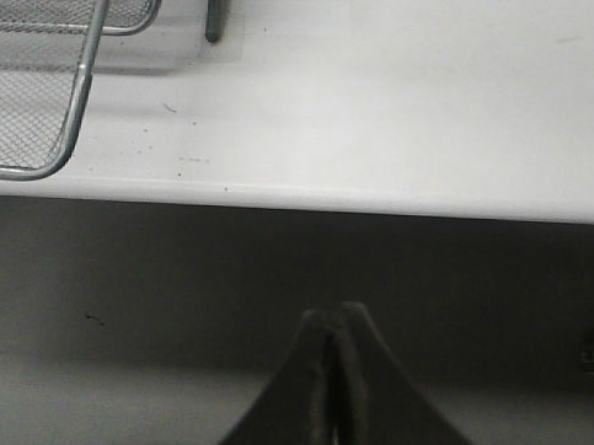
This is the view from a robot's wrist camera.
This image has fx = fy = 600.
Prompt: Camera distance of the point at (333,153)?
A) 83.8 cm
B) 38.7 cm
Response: B

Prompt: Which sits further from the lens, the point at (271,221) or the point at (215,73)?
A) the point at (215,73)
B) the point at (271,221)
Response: B

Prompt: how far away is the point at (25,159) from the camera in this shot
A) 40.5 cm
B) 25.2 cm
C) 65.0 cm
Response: A

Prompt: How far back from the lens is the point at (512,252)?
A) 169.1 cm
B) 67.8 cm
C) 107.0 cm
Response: C

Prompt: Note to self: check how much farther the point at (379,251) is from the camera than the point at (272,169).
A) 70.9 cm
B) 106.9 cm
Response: A

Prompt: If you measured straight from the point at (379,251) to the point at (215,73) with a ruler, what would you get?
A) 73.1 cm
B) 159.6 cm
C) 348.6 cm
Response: A

